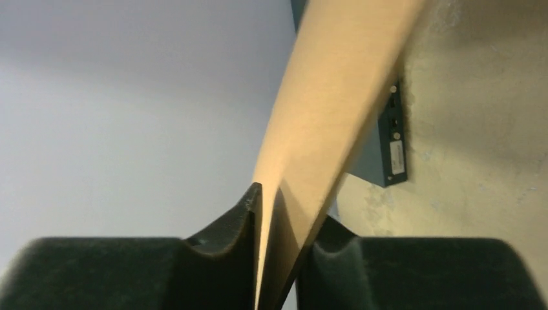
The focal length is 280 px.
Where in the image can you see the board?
(336, 97)

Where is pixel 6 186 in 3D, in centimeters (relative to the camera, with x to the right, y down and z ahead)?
(-57.1, 5.7, 58.0)

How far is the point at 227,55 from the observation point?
2.101ft

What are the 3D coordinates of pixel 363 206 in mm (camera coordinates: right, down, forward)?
(182, 101, 607)

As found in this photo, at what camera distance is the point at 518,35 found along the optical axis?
0.245m

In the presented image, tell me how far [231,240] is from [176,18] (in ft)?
2.154

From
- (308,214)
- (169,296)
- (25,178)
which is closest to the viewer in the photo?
(169,296)

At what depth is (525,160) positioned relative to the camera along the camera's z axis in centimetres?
26.3

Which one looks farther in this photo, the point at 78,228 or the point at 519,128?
the point at 78,228

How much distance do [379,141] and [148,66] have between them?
50.4 cm

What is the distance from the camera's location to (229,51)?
0.640m

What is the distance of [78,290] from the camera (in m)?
0.030

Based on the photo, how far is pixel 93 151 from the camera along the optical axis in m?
0.608

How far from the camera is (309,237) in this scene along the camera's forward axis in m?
0.080

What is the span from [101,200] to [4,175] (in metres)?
0.185

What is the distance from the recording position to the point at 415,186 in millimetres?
425

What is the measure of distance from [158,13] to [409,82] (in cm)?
52.5

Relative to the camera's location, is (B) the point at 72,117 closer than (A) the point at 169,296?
No
